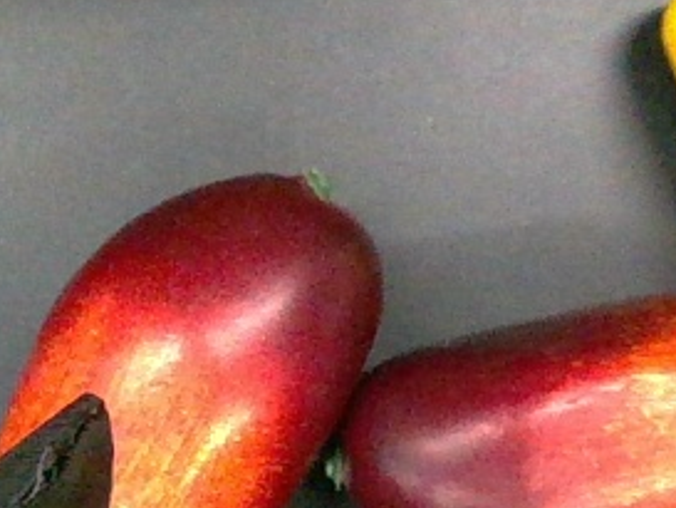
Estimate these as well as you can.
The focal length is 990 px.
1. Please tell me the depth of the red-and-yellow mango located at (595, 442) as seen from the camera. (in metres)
It's roughly 0.203 meters from the lens.
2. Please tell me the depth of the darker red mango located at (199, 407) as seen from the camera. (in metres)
It's roughly 0.195 meters from the lens.
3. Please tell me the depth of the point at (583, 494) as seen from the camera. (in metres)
It's roughly 0.202 meters from the lens.
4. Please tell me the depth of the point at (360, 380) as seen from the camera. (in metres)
It's roughly 0.228 meters from the lens.
